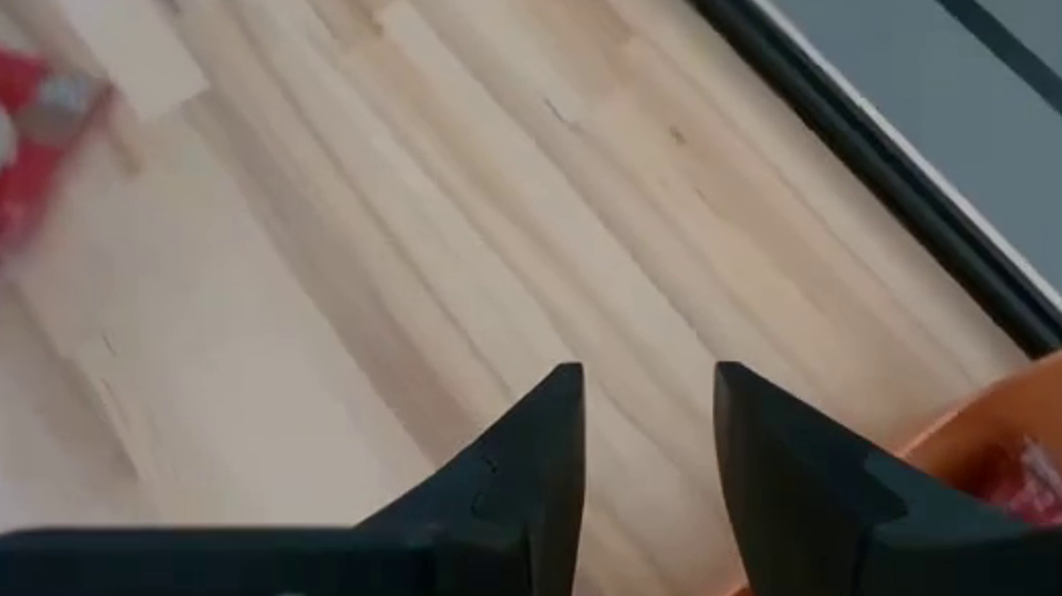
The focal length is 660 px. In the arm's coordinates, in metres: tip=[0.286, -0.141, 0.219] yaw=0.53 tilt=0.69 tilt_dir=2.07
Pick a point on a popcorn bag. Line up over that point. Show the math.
Popcorn bag: pixel (23, 105)
Spot straight below the gripper: (603, 461)
Offset right in the image ≈ -0.314 m
Offset up in the image ≈ 0.183 m
Image right, in the arm's axes = (cos(yaw), sin(yaw)) = (cos(0.53), sin(0.53)) = (0.863, 0.506)
Image up, in the arm's axes = (-sin(yaw), cos(yaw)) = (-0.506, 0.863)
Move = offset right × image right + offset up × image up = -0.314 × (0.863, 0.506) + 0.183 × (-0.506, 0.863) = (-0.364, -0.001) m
Target = tip + move = (0.286, -0.141) + (-0.364, -0.001) = (-0.078, -0.142) m
Length of the move = √((-0.364)² + (-0.001)²) = 0.364 m
Lined up already (within 0.02 m)? 0.364 ≥ 0.02, so no
